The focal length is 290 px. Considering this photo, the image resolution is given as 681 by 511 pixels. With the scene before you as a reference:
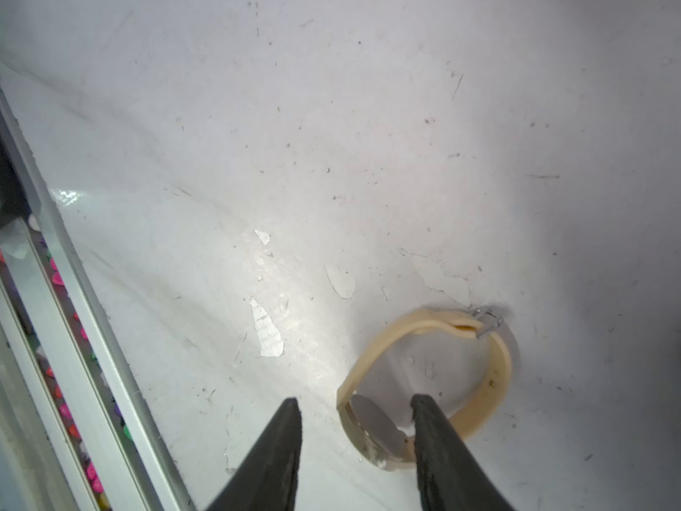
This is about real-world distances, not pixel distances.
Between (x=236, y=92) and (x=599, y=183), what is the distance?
17.9 cm

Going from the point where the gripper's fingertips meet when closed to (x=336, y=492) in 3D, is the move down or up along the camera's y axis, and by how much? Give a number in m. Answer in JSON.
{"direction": "down", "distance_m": 0.061}

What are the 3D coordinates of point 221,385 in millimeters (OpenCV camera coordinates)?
(-62, 63, 155)

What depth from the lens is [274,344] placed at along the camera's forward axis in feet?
0.490

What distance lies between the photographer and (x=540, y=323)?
127 millimetres

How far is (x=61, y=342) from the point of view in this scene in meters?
0.176

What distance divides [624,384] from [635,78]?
0.126 metres

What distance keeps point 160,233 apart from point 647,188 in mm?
236

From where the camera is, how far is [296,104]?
0.145 m

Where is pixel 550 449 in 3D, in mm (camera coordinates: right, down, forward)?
(96, 82, 127)

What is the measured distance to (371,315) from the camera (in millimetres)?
140

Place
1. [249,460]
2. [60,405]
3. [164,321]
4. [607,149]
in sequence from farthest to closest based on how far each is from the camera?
[60,405]
[164,321]
[607,149]
[249,460]

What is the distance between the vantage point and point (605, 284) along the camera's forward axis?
0.122 meters

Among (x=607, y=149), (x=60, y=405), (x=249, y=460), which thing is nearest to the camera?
(x=249, y=460)

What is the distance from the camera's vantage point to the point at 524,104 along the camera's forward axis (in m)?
0.126

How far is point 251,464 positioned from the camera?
0.069 meters

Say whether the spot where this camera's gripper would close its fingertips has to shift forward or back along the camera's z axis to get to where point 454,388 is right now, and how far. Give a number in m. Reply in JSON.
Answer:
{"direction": "forward", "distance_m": 0.038}

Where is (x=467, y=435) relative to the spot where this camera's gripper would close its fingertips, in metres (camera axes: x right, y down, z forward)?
(0.049, 0.023, 0.025)

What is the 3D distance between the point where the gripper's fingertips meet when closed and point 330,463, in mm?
70

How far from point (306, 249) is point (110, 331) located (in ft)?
0.404

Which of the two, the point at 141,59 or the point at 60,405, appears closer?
the point at 141,59

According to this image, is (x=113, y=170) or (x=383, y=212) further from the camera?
(x=113, y=170)

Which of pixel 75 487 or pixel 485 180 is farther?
pixel 75 487

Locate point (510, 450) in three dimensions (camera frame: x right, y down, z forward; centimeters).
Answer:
(7.9, 8.4, 13.1)

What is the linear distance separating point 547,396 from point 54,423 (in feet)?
0.878

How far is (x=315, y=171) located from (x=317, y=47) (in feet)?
0.190

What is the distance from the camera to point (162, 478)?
0.164 m
